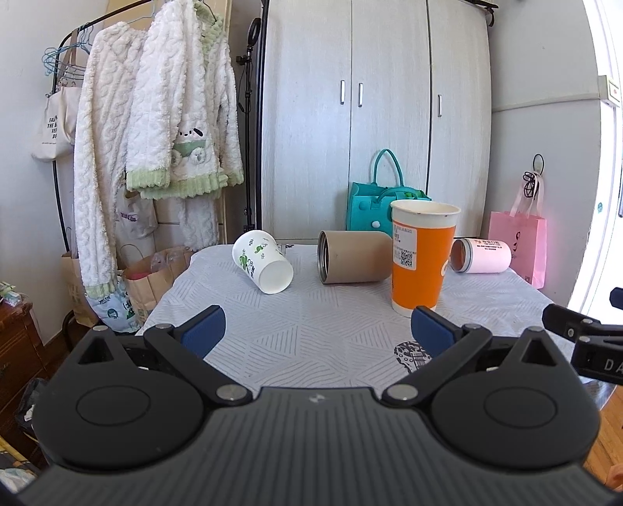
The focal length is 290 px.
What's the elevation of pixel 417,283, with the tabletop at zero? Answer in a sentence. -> Its height is 49mm.
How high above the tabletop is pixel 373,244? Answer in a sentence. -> Its height is 62mm.
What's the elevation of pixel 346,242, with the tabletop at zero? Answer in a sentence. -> Its height is 66mm.
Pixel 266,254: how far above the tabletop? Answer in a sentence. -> Its height is 51mm.
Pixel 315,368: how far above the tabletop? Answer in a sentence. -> Its height is 0mm.
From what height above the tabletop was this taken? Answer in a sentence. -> The camera is at 193mm.
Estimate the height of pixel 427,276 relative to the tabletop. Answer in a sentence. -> It's 60mm up.
